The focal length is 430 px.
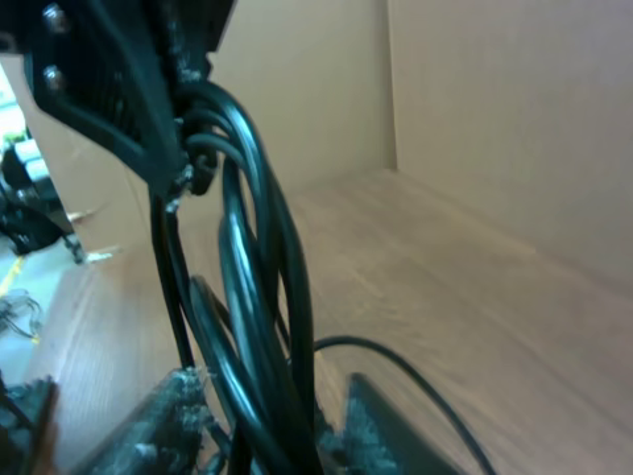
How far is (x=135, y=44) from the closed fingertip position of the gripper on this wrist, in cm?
9.4

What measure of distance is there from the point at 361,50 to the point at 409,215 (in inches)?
15.54

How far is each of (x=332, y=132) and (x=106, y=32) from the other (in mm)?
928

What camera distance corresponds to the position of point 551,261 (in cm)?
65.1

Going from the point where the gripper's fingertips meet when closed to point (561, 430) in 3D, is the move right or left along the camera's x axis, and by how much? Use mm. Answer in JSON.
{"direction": "right", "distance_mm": 238}

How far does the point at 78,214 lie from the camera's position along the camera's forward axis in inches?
34.94

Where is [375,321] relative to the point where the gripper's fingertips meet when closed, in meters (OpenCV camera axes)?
(0.088, 0.081, 0.505)

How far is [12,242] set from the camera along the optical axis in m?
3.300

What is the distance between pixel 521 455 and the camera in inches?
16.04

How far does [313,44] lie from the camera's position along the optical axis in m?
0.914

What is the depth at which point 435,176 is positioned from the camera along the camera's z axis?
2.975ft

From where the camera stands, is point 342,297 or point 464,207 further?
point 464,207

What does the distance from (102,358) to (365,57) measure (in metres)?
0.807

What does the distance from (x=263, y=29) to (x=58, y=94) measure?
2.709 ft

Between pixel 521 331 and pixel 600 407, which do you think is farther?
pixel 521 331

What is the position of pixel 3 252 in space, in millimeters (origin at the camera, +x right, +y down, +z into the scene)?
(-2670, 130, 3411)

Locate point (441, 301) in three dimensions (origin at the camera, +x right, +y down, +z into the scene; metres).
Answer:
(0.172, 0.089, 0.614)

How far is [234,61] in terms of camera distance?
0.869 m

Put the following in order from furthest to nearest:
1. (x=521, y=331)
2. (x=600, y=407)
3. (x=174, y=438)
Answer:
(x=521, y=331), (x=600, y=407), (x=174, y=438)

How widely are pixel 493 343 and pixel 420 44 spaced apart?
57.7 centimetres

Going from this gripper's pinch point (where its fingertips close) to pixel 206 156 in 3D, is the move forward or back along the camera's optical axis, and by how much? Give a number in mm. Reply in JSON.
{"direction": "forward", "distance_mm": 20}

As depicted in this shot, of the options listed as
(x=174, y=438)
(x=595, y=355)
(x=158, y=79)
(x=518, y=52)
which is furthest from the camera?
(x=518, y=52)

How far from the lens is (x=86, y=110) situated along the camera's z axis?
132 mm

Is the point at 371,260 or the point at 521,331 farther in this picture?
the point at 371,260

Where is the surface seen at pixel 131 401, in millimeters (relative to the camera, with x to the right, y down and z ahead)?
(-240, 213, 535)

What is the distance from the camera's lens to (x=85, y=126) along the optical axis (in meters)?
0.132

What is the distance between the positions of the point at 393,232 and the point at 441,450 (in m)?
0.437
